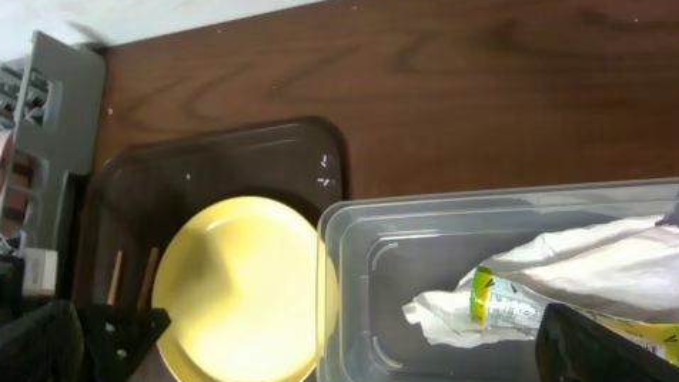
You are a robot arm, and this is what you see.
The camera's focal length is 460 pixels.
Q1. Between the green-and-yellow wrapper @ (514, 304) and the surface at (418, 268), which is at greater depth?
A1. The surface at (418, 268).

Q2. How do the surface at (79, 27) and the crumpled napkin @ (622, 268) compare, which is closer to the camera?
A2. The crumpled napkin @ (622, 268).

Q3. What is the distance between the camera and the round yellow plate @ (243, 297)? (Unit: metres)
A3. 0.43 m.

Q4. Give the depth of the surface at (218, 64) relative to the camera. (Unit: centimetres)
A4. 52 cm.

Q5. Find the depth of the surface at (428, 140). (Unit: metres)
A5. 0.43 m.

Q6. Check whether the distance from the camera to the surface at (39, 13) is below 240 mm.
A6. No.

